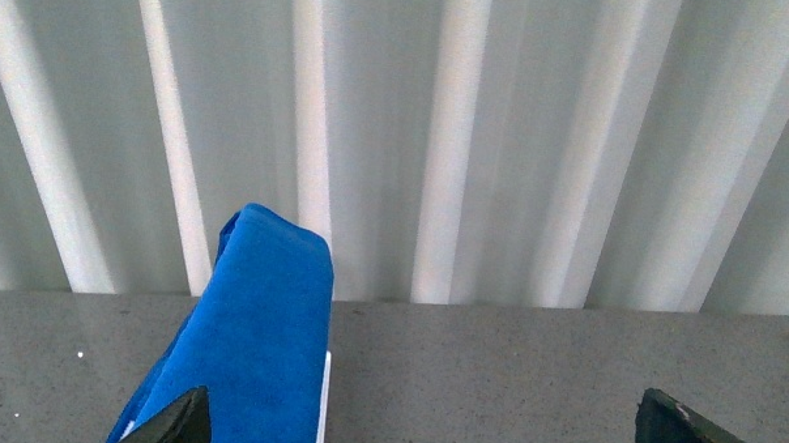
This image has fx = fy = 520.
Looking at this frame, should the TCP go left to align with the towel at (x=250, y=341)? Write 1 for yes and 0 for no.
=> 1
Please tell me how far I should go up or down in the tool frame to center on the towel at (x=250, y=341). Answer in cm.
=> 13.1 cm down.
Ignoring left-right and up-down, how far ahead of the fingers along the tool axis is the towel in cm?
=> 21.4 cm.
